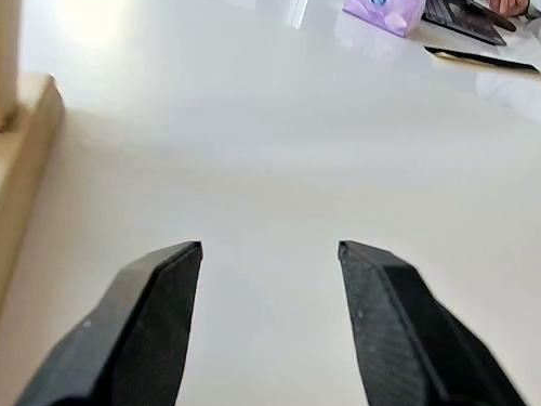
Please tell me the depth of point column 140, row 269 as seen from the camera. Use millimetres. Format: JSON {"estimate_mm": 74}
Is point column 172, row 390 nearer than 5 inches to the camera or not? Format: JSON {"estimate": true}
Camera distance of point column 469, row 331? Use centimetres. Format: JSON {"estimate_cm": 5.7}
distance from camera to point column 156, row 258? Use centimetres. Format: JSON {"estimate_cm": 8.2}
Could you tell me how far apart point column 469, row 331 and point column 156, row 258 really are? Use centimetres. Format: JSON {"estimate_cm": 7.0}
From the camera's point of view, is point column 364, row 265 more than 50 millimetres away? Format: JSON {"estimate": true}
